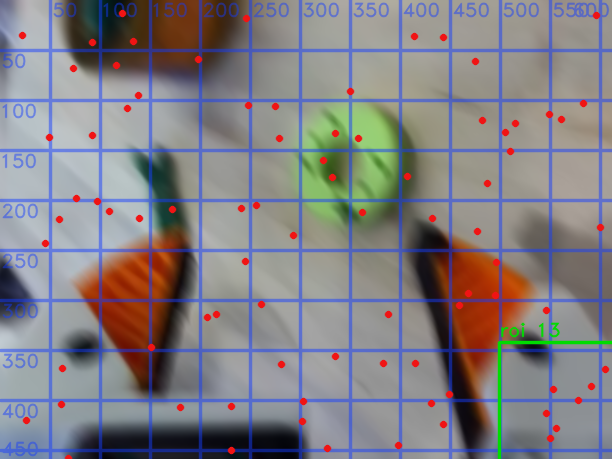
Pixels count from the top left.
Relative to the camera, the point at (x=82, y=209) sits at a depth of 61 cm.
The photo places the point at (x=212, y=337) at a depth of 45 cm.
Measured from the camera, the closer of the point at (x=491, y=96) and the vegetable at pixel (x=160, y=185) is the point at (x=491, y=96).
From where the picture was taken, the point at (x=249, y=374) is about 42 cm away.
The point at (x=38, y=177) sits 70 cm from the camera.
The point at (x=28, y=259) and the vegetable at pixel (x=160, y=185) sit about 40 cm from each other.
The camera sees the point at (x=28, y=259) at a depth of 73 cm.
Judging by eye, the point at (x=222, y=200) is 44 cm from the camera.
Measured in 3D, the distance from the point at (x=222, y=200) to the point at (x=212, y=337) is 13 cm.
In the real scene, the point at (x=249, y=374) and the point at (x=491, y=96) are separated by 30 cm, point to point.
